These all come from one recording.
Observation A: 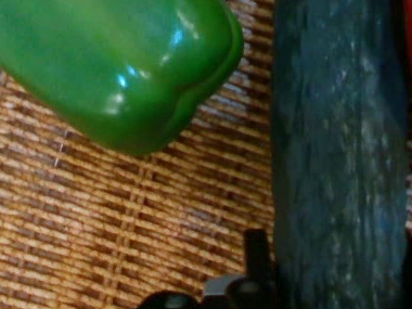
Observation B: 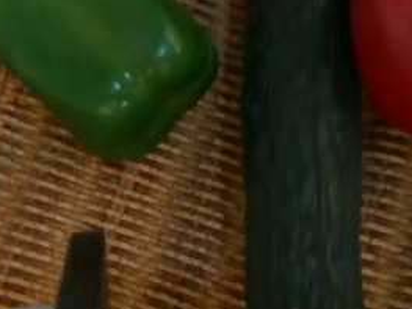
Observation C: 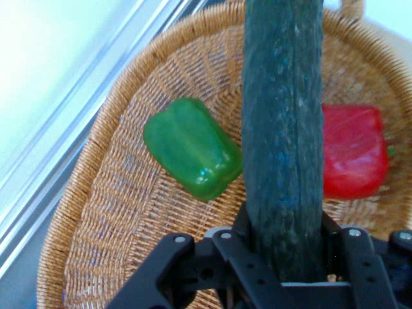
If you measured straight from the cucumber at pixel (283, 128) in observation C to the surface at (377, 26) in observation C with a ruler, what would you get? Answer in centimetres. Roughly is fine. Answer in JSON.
{"value_cm": 30}
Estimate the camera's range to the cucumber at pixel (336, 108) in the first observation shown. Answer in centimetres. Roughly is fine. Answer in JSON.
{"value_cm": 18}
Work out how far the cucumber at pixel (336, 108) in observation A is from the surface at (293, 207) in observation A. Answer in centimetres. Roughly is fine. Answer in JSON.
{"value_cm": 3}
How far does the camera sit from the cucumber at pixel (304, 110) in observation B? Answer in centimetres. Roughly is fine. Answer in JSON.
{"value_cm": 30}
